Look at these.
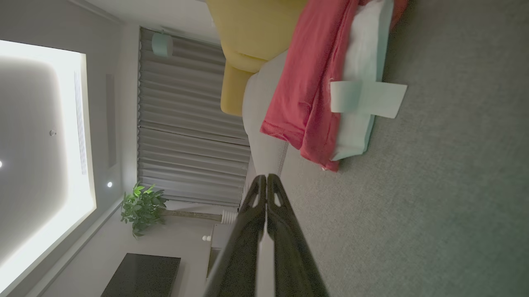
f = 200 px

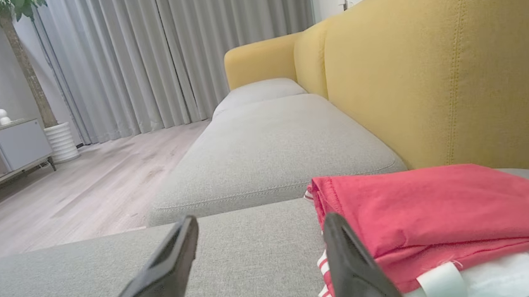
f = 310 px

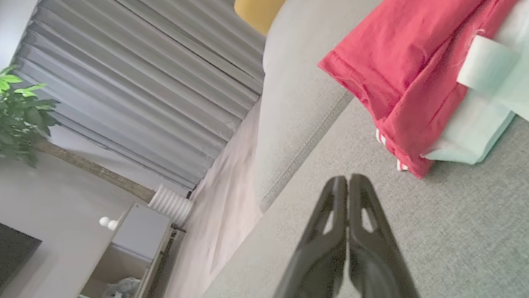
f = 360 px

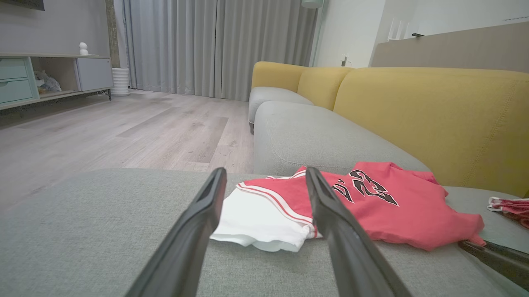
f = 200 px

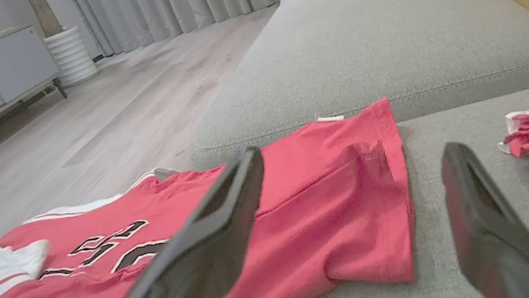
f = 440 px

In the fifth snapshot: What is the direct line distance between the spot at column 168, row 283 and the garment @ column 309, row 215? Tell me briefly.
My estimate is 0.19 m.
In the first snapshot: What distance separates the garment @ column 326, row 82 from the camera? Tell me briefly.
I'd estimate 0.19 m.
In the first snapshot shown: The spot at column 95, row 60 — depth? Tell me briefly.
The camera is 2.56 m from the spot at column 95, row 60.
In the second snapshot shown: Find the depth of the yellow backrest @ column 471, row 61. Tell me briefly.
It's about 0.51 m away.
